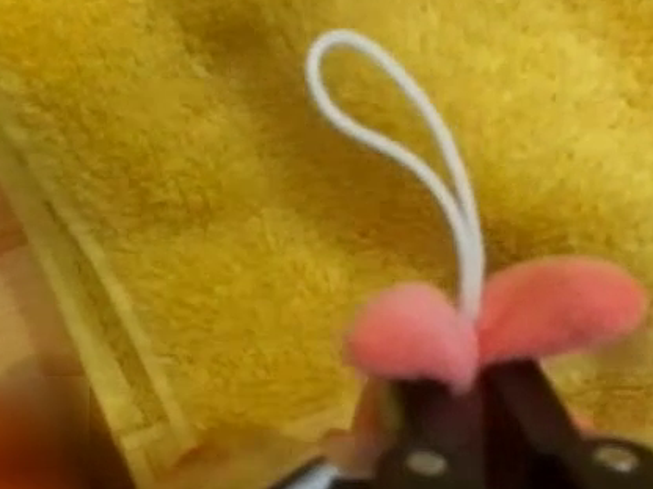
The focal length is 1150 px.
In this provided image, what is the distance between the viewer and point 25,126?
0.210 m

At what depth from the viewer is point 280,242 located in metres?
0.228

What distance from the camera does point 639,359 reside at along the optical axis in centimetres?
22.5

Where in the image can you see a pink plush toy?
(565, 309)

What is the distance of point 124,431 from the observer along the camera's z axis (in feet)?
0.797

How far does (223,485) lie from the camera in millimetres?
120

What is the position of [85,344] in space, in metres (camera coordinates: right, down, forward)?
(-0.051, 0.021, 0.240)

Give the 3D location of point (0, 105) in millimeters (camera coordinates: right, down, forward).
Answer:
(-59, -25, 208)

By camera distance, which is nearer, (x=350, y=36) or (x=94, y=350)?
(x=350, y=36)

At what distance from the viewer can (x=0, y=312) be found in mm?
245

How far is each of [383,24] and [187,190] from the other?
0.158 ft

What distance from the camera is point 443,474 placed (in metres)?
0.120

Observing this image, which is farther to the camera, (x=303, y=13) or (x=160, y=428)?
(x=160, y=428)

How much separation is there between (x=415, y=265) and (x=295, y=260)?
24 millimetres

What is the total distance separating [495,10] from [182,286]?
0.079 m

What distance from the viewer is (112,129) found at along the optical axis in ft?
0.690
